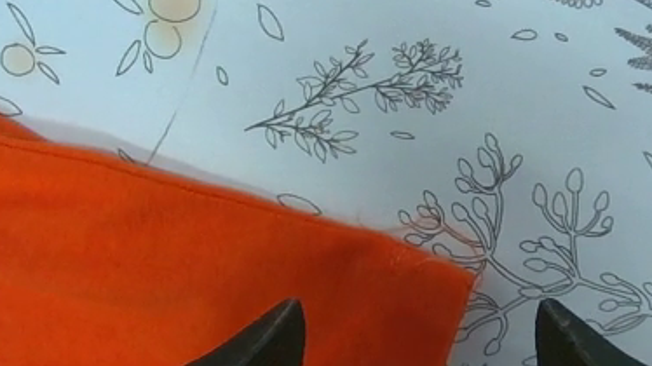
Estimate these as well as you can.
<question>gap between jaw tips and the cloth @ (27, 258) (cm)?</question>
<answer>10.4</answer>
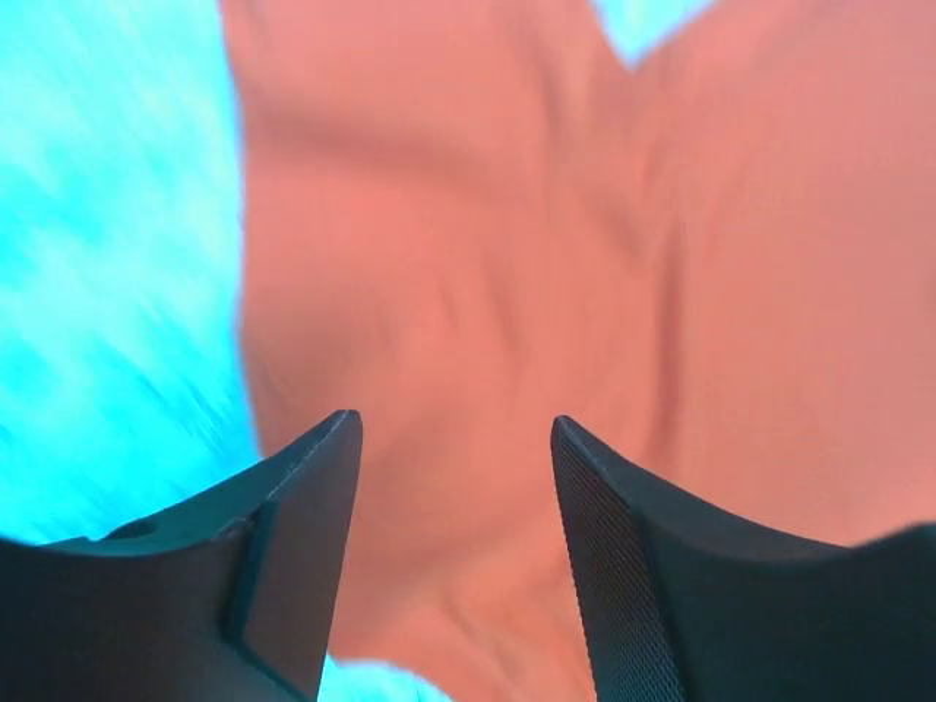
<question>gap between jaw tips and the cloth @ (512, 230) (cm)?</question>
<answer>12.5</answer>
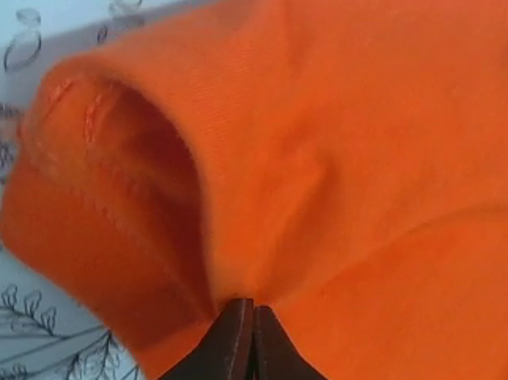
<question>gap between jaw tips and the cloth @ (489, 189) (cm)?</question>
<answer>8.5</answer>
